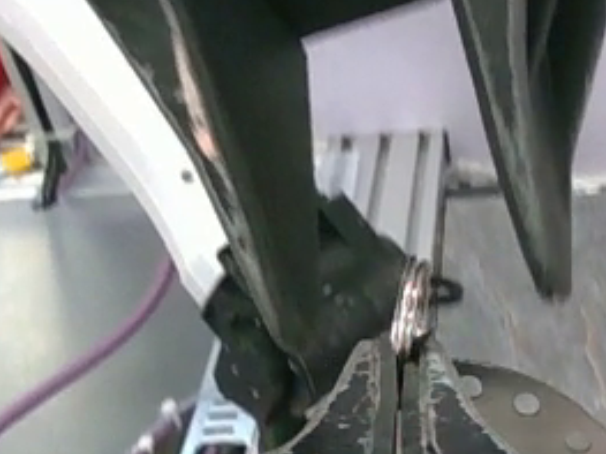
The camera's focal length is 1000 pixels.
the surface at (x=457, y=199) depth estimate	0.69 m
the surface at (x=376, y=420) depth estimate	0.11 m
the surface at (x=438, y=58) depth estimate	0.72 m
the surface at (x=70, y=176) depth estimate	0.78 m
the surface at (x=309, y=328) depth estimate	0.19 m
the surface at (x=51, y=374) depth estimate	0.61 m
